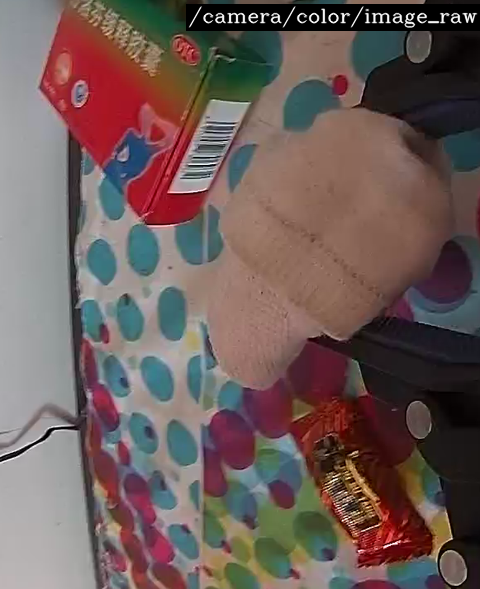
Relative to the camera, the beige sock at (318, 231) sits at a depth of 0.10 metres.
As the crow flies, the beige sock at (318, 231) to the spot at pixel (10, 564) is 0.39 metres.
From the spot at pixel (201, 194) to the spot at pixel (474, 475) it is 0.15 metres.
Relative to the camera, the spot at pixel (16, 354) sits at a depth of 0.31 metres.
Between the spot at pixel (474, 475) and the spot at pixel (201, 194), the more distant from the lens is the spot at pixel (201, 194).
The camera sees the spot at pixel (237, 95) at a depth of 0.17 metres.
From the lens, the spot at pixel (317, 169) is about 0.09 metres away.
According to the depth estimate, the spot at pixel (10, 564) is 0.34 metres from the camera.
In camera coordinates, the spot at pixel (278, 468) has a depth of 0.20 metres.
